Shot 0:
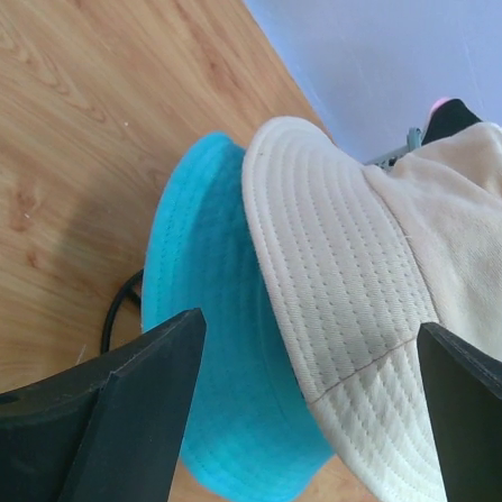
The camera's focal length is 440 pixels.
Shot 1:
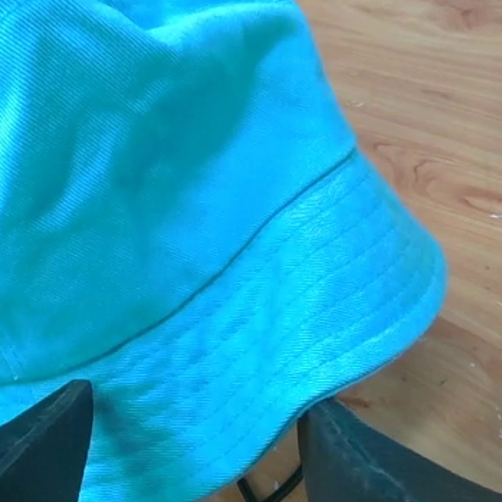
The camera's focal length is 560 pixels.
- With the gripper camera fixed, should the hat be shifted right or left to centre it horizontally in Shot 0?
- Left.
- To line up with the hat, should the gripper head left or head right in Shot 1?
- Left.
